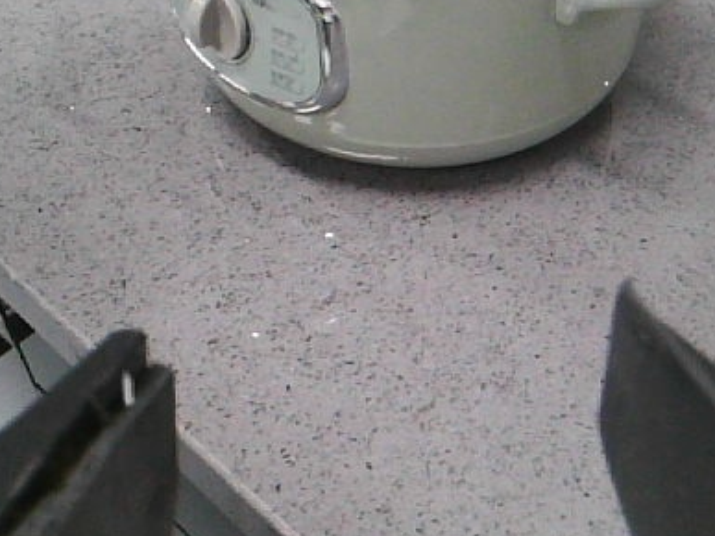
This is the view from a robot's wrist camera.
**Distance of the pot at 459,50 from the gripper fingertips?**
11 inches

